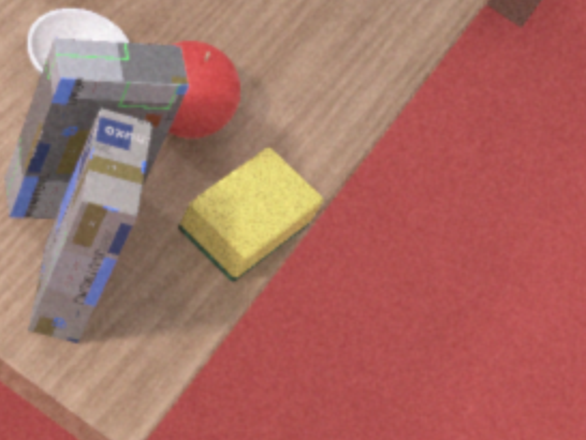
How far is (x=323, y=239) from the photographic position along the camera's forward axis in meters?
2.411

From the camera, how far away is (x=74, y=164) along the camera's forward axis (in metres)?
1.264

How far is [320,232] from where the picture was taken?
241.6 centimetres

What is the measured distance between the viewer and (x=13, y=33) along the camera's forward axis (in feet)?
4.646

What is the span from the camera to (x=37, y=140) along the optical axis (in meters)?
1.230
